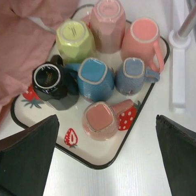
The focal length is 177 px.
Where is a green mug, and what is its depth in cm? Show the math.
Pixel: (73, 36)
Opposite edges: (58, 49), (91, 33)
Apparent span = √((91 − 58)² + (49 − 33)²) = 37 px
Real span ≈ 7.3 cm
Distance from the camera = focal length × real span / apparent span = 177 × 7.3 / 37 = 34.9 cm
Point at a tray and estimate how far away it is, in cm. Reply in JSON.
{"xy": [72, 117], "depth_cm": 40.6}
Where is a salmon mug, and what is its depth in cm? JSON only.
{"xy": [142, 34], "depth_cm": 34.5}
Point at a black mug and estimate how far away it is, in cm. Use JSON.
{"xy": [50, 81], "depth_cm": 30.9}
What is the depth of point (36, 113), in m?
0.41
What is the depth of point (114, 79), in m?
0.40
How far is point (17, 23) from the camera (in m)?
0.46
